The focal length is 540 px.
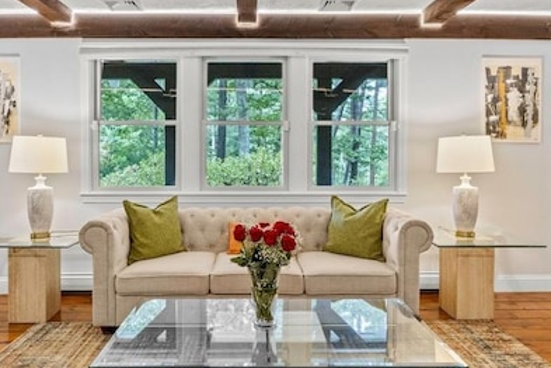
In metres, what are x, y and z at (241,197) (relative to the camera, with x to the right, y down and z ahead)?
(-0.30, 0.11, 4.77)

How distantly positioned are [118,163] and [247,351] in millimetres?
3033

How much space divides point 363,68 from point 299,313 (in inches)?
110

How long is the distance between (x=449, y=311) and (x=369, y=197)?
1.14 meters

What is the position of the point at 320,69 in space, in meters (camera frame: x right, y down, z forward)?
(0.40, -1.03, 4.87)

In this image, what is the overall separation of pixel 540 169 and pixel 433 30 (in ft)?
5.10

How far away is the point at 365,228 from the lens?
4034mm

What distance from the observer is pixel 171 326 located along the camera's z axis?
2607 mm

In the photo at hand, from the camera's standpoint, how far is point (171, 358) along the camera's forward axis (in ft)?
7.18

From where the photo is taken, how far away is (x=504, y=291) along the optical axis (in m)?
4.93

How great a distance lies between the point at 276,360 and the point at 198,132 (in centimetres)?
295

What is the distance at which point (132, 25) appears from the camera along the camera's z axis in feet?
14.9

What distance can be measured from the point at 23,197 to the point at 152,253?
1.57m

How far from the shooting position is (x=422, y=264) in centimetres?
493

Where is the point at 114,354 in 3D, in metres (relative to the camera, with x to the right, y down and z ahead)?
(-0.66, 0.69, 2.22)

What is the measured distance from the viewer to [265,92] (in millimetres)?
4859

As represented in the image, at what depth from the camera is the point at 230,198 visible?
15.6 ft

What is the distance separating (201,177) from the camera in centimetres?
481
